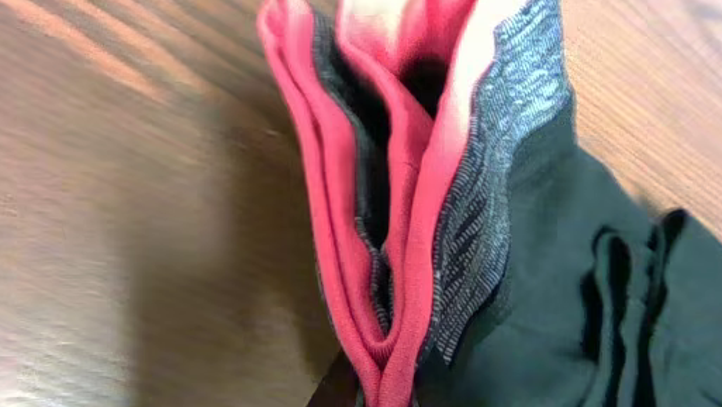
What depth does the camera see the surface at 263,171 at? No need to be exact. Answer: Estimated at 173 millimeters.
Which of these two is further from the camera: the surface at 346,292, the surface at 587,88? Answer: The farther one is the surface at 587,88.
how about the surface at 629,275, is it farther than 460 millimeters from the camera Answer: No.
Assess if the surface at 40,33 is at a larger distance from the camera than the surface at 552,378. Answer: No.
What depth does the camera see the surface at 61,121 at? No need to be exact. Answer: It's 152 millimeters away.
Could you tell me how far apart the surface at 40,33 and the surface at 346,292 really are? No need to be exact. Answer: Close to 143 millimeters.
